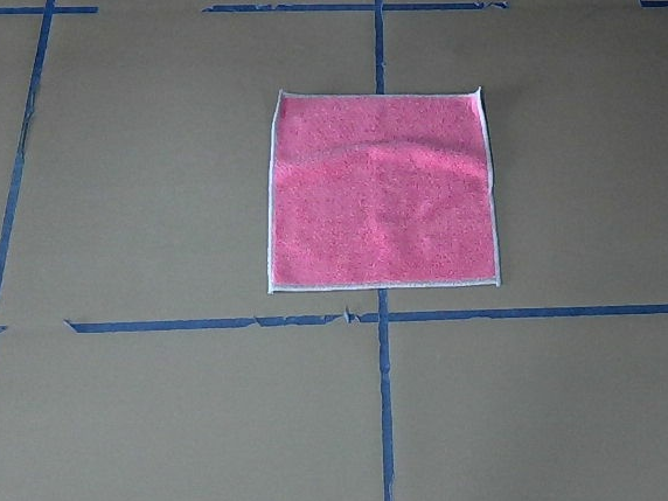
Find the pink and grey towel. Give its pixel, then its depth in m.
(367, 190), 0.888 m
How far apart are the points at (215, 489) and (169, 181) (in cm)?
33.5
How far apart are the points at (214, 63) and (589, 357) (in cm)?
54.7
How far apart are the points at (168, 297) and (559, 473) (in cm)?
43.4
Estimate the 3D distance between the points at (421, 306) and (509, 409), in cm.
13.8
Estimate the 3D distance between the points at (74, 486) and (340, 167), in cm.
41.1
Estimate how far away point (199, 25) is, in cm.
97.3
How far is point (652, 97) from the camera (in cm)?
96.2
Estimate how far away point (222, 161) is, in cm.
90.1
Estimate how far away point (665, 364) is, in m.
0.82
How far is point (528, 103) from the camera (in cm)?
95.4
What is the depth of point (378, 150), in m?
0.90
